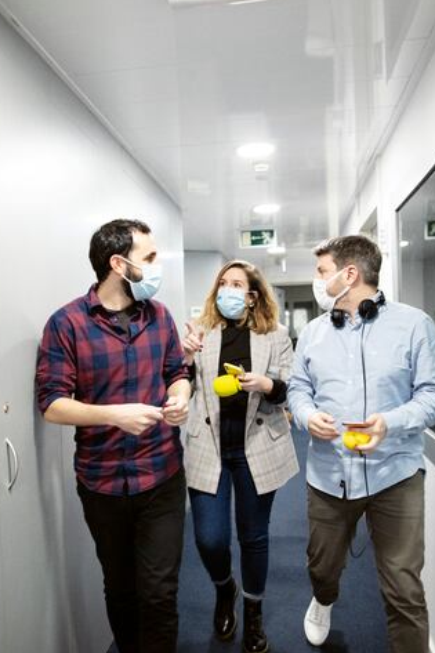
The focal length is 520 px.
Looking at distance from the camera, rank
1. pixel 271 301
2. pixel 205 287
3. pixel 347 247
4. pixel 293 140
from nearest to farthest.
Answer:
1. pixel 347 247
2. pixel 271 301
3. pixel 293 140
4. pixel 205 287

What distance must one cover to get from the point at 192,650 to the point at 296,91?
283 cm

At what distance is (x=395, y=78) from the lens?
2.63m

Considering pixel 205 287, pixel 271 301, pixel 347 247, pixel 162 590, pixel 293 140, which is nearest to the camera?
pixel 162 590

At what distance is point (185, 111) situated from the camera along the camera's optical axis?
116 inches

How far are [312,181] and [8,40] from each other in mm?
3169

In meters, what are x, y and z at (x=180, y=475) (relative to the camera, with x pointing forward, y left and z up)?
(1.92, 0.14, -0.56)

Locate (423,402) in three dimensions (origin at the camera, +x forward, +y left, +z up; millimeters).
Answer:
(1807, -704, -262)

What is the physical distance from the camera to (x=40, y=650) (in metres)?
1.81

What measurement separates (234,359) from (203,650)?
1.38 meters

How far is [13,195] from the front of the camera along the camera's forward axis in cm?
182

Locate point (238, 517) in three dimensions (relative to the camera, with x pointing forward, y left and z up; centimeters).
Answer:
(233, -9, -86)

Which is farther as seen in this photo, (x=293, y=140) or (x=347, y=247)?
(x=293, y=140)

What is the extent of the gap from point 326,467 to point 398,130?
2.12 m

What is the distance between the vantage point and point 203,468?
2.25m

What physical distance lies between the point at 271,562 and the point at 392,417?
2038 mm

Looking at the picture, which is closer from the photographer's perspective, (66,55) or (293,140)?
(66,55)

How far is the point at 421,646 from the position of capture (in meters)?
1.79

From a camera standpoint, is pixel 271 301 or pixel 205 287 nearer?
pixel 271 301

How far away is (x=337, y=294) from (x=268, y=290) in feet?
1.45

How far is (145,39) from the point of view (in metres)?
2.16

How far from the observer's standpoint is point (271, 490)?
7.40ft

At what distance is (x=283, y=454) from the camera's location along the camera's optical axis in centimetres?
231
